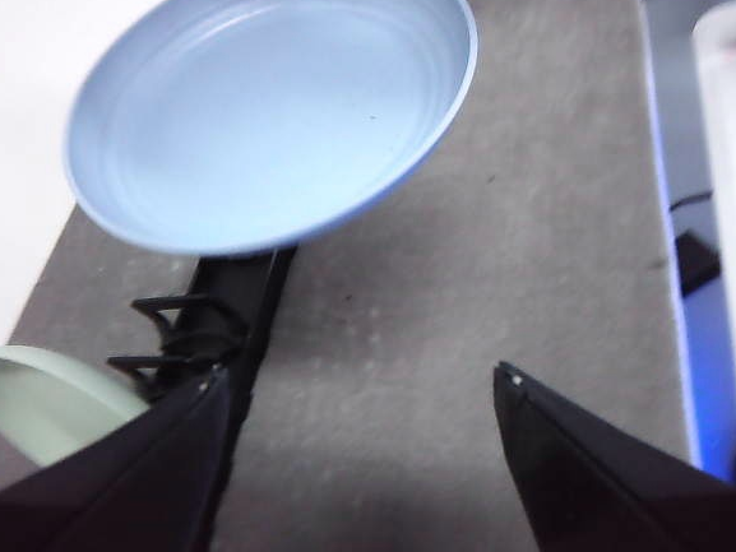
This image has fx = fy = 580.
[request] left or right to line up w/ the plate rack at 218,319?
[reply] Left.
[request] Forward gap along the tool axis between gripper tips and the plate rack at 218,319, in inches?
[reply] 14.9 inches.
